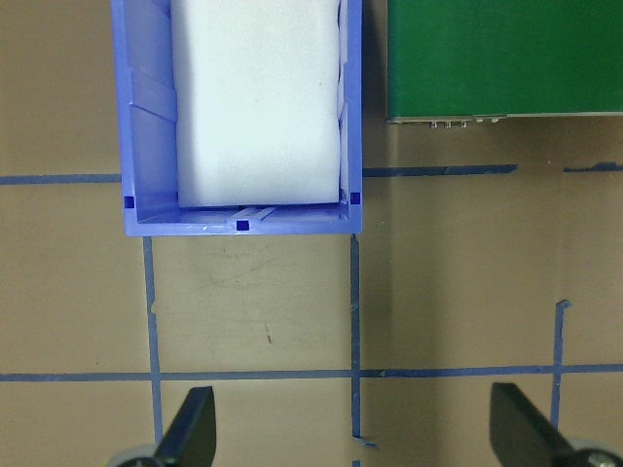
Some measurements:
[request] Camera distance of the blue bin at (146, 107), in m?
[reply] 0.399m.
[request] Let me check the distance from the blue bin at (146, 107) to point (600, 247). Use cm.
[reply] 50.4cm.
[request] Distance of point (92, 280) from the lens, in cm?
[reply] 53.3cm.
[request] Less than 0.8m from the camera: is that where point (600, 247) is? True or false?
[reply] True.
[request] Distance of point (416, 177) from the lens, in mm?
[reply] 508mm.
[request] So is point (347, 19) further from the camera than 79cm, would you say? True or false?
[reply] False.
